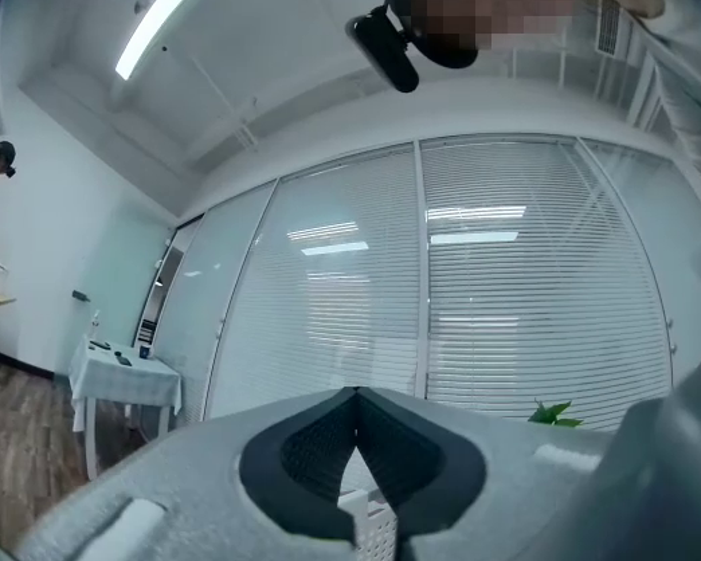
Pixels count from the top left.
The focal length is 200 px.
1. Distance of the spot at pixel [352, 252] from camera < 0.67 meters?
no
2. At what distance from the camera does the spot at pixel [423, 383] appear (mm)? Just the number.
619
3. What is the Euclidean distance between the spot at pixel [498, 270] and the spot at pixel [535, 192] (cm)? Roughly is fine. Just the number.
53
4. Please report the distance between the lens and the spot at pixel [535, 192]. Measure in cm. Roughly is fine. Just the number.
76
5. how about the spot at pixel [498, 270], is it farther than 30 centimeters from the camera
yes
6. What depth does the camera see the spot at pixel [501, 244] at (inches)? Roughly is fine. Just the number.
29
